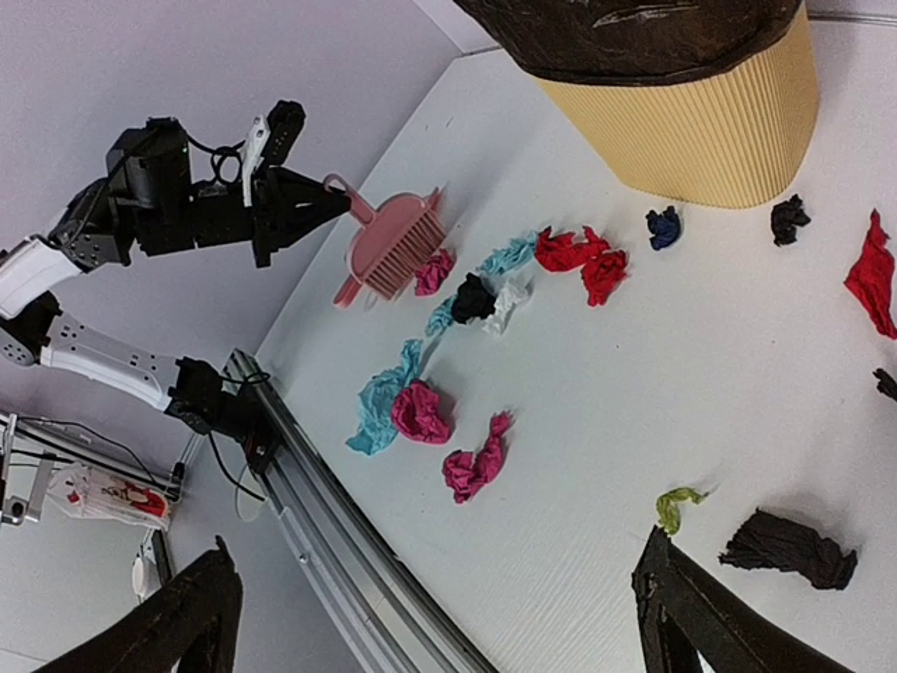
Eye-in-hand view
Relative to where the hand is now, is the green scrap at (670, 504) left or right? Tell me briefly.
To reach the green scrap at (670, 504), the hand has to go right.

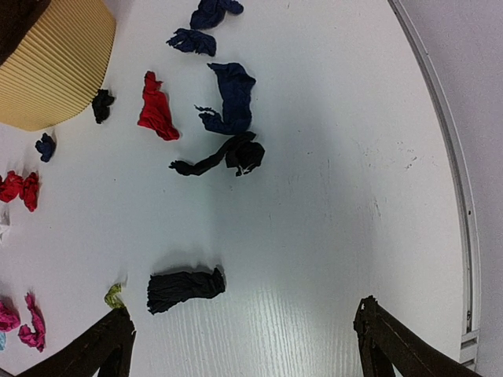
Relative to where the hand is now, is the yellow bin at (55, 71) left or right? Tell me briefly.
To reach the yellow bin at (55, 71), the hand has to go left.

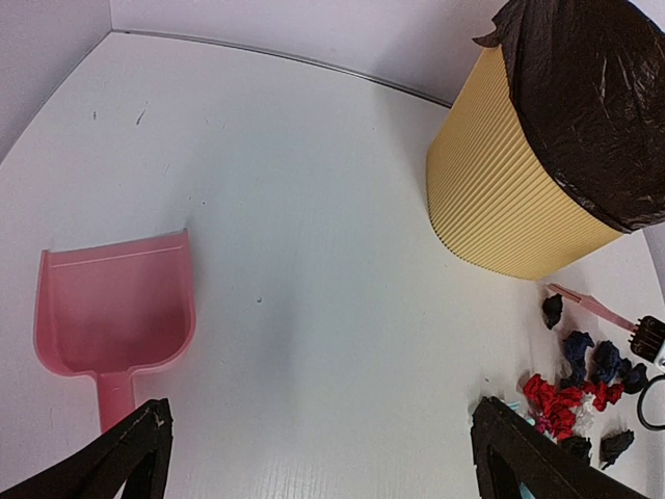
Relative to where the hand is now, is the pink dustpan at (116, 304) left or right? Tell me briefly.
To reach the pink dustpan at (116, 304), the hand has to go left.

